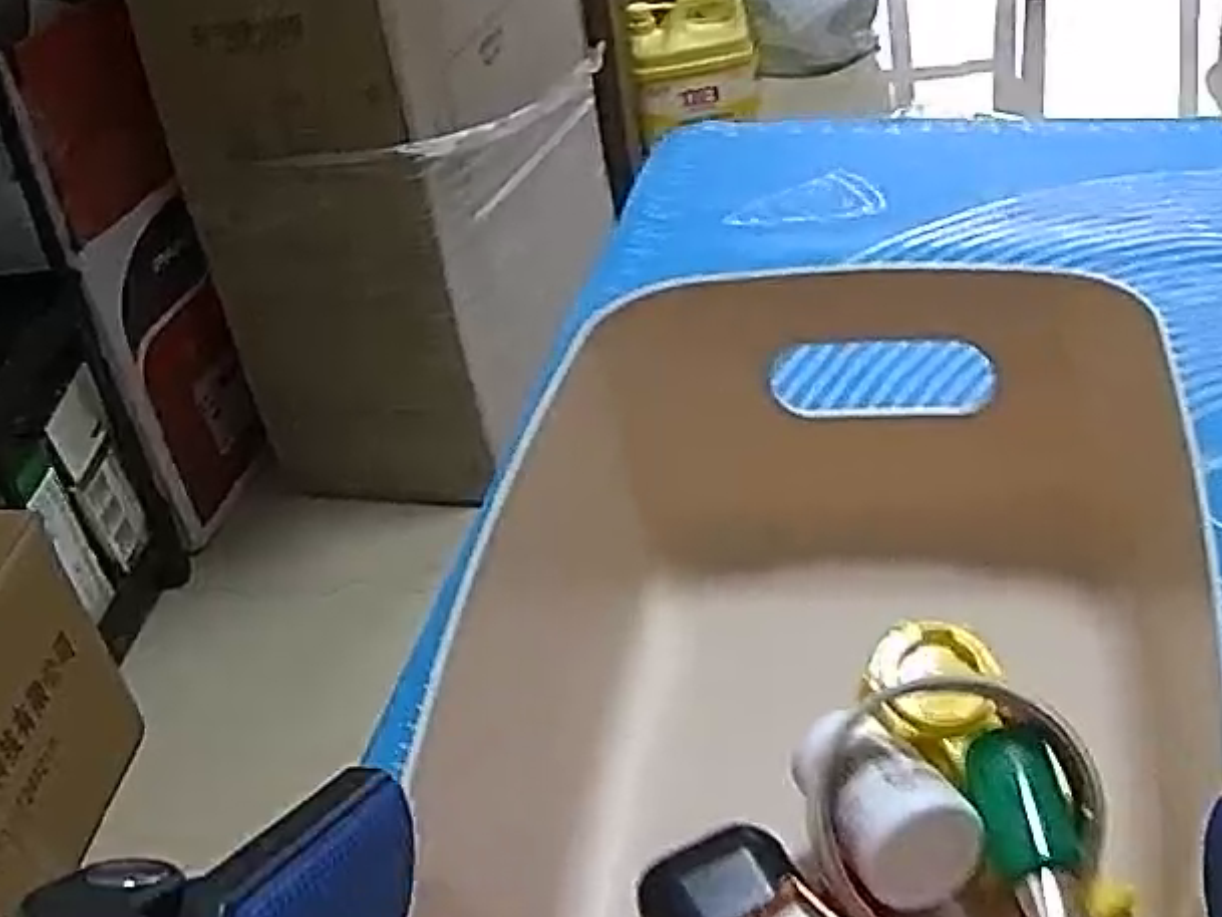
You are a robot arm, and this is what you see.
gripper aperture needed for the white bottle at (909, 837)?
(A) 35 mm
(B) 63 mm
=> A
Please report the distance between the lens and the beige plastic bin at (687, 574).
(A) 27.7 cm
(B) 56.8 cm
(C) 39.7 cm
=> B
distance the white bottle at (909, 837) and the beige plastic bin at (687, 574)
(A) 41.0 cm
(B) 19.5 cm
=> B
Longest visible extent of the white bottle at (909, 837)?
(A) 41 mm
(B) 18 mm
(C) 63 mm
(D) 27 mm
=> C
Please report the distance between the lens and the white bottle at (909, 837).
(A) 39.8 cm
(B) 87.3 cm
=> A
